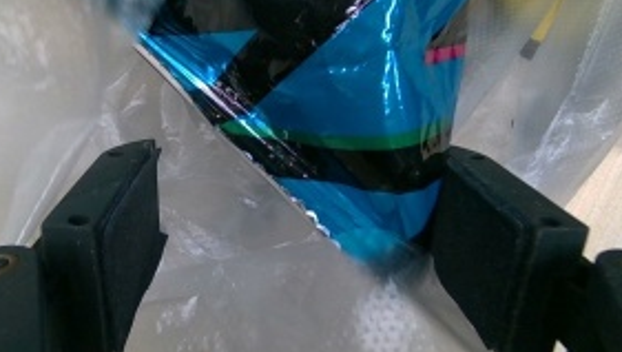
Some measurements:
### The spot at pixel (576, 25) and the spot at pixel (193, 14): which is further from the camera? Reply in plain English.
The spot at pixel (576, 25), it's more distant.

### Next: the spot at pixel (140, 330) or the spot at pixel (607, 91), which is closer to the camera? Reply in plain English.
That would be the spot at pixel (140, 330).

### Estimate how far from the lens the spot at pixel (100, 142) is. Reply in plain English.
Roughly 0.134 meters.

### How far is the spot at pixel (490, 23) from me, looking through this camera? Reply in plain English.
Looks like 0.147 meters.

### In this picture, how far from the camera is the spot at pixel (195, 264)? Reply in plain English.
The depth is 0.133 meters.

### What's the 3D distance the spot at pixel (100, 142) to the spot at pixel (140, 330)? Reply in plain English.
approx 0.055 meters

